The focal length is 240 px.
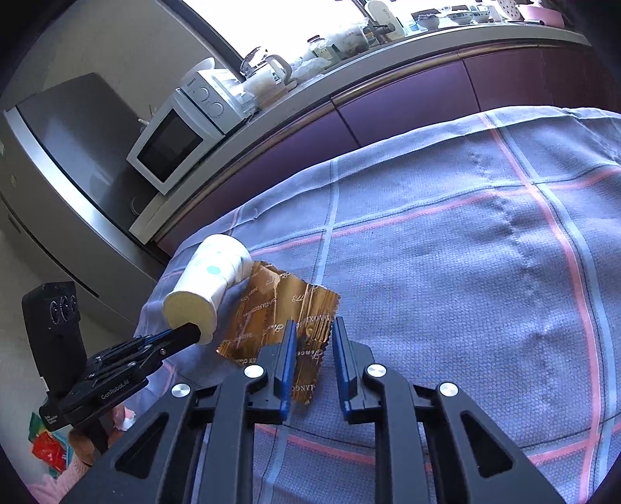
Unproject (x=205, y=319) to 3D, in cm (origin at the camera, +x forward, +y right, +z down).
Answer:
(16.7, -8.2, 3.9)

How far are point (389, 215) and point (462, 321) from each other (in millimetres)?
95

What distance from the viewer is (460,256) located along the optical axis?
11.3 centimetres

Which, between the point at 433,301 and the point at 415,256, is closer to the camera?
the point at 433,301

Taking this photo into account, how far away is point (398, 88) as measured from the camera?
1.226 feet

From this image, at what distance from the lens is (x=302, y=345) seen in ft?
0.399

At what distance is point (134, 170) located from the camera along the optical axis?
727 mm

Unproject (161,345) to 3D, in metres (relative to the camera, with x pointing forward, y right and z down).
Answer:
(0.156, -0.121, 0.062)

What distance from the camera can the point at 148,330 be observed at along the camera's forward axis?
1.027 feet

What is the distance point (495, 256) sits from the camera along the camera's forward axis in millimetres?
98

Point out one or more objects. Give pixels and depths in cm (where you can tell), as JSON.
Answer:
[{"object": "steel fridge", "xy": [58, 156]}, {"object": "cup", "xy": [209, 280], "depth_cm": 16.8}, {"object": "cloth", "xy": [466, 272], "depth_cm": 10.6}, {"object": "wrapper", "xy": [271, 305], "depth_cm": 14.7}]

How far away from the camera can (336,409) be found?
4.15 inches

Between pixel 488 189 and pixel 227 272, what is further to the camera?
pixel 227 272

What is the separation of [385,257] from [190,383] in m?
0.196

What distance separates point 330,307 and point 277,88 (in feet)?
2.645

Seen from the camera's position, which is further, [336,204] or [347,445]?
[336,204]

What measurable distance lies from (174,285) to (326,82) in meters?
0.480

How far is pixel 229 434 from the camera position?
0.048 meters
